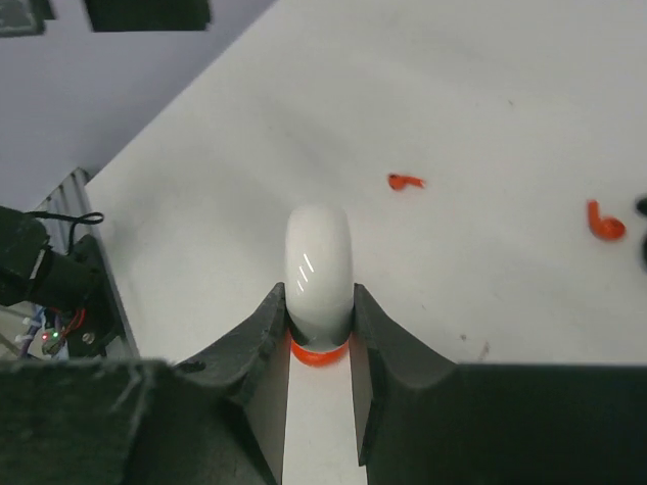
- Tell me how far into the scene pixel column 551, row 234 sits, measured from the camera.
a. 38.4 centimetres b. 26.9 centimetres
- b
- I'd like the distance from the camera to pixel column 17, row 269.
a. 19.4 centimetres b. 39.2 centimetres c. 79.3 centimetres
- b
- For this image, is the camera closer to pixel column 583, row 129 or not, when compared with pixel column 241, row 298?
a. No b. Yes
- b
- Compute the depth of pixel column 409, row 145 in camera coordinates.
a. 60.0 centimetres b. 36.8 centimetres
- b
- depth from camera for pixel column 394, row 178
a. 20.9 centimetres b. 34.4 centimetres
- b
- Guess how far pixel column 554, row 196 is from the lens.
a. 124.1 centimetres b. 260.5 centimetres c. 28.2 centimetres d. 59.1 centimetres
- c
